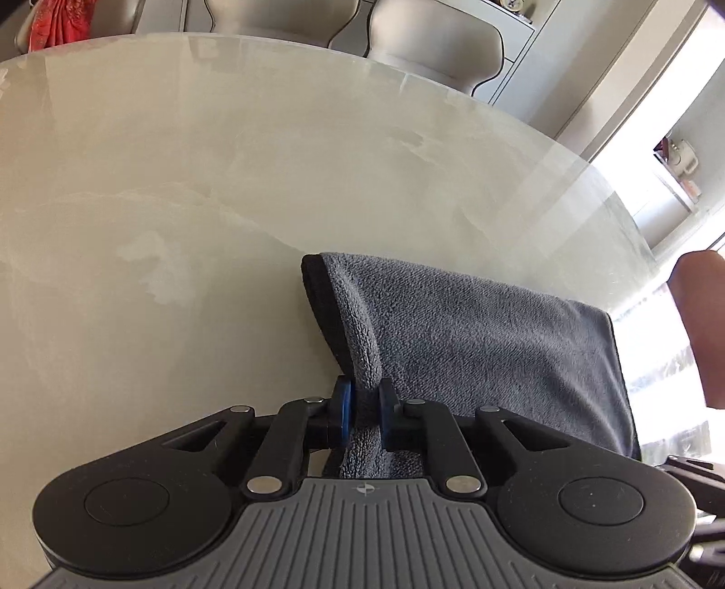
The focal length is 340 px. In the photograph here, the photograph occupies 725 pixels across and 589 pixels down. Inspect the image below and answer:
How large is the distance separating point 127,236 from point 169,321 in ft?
0.22

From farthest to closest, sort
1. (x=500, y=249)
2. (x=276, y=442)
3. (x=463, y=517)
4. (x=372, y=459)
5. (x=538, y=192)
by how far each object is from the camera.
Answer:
1. (x=538, y=192)
2. (x=500, y=249)
3. (x=372, y=459)
4. (x=276, y=442)
5. (x=463, y=517)

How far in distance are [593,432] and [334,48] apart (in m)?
1.17

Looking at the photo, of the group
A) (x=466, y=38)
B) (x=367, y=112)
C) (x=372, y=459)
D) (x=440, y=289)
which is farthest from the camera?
(x=466, y=38)

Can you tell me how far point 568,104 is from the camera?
3.445 feet

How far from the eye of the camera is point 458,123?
38.5 cm

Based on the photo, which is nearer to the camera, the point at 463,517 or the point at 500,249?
the point at 463,517

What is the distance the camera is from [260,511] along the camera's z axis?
5.1 centimetres

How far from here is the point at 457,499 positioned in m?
0.06

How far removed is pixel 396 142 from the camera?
0.30 metres

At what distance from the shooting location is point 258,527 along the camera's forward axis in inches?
1.84

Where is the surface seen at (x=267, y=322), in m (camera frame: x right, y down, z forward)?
(-0.051, 0.008, 0.170)

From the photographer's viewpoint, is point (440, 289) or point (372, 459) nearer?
point (372, 459)

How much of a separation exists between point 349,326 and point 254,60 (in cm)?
38.3

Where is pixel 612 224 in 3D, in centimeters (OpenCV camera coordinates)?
(39.6, -13.4, 43.0)

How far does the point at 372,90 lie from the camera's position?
35.8 cm

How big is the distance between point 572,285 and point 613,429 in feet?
0.48

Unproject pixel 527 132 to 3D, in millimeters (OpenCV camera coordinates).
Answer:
(281, -305, 486)

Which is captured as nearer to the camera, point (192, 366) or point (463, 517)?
point (463, 517)

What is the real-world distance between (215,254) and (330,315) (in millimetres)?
79

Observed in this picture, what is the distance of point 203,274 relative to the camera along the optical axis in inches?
6.72

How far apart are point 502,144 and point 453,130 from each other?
0.291 feet

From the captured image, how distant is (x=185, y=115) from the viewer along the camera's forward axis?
0.767 ft
